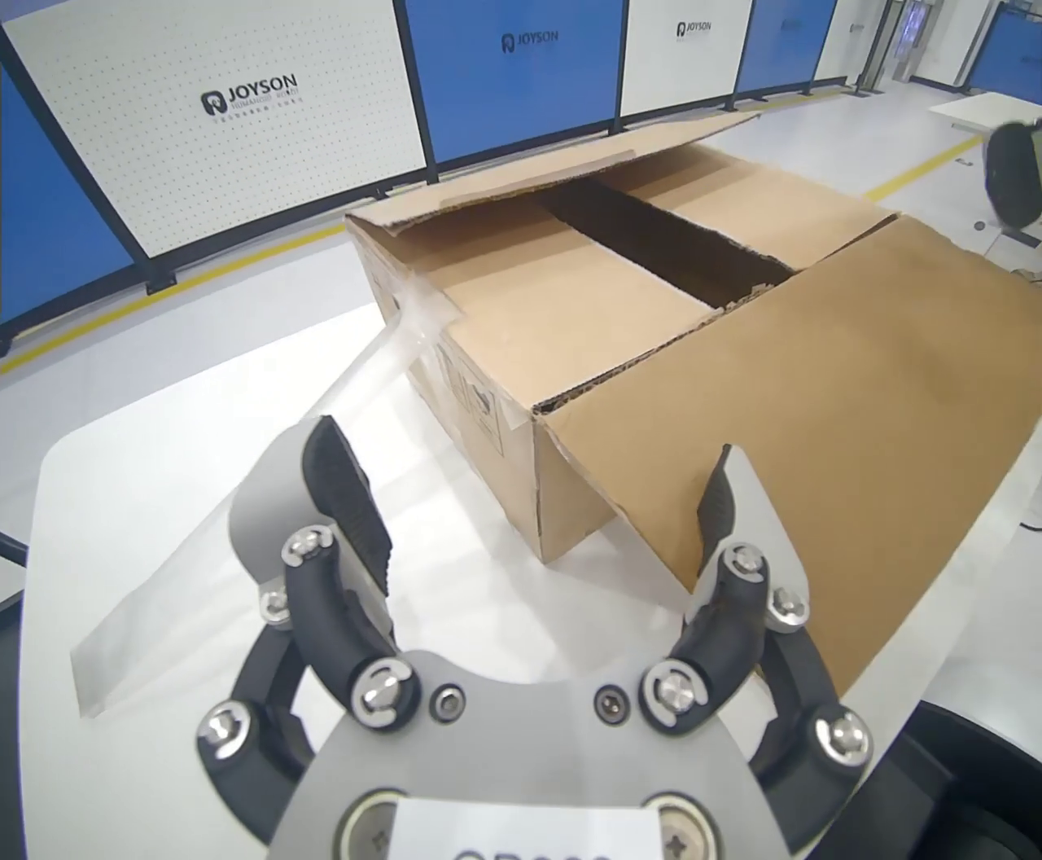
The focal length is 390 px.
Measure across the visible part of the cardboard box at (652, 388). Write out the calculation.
Physical size ≈ 33.6 cm
Opposite edges: (552, 559), (780, 171)
Apparent size = √((780 - 552)² + (559 - 171)²) = 450 px
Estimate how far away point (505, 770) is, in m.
0.053
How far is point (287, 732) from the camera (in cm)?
7.0
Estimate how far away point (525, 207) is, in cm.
27.1
